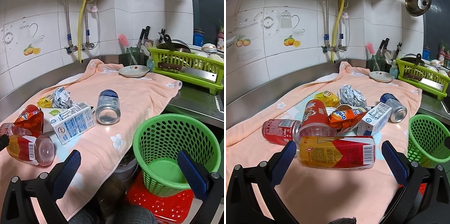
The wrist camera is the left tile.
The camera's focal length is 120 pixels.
> what's the real distance the empty green basket @ column 176, row 140 to the green dish rack @ column 190, row 71
[cm]
33.5cm.
> Say the depth of the spot at pixel column 155, row 60. [cm]
55.8cm.
> Seen from the camera, which is farther off, the green dish rack @ column 190, row 71 or the red stool @ column 167, row 204?
The green dish rack.
